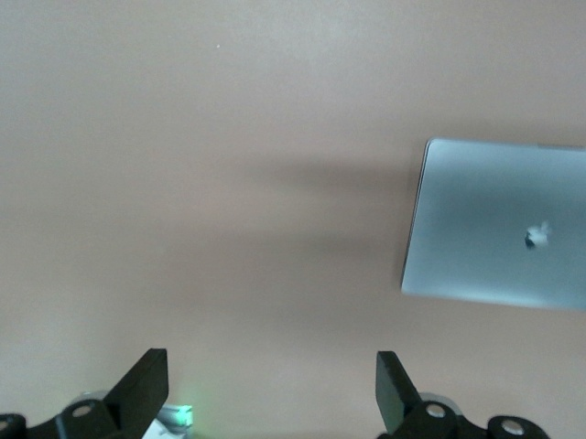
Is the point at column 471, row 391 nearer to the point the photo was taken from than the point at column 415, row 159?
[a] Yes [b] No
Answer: b
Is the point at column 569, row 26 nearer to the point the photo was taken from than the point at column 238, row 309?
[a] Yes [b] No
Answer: a
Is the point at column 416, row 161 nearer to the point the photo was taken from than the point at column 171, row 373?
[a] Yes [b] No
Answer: a
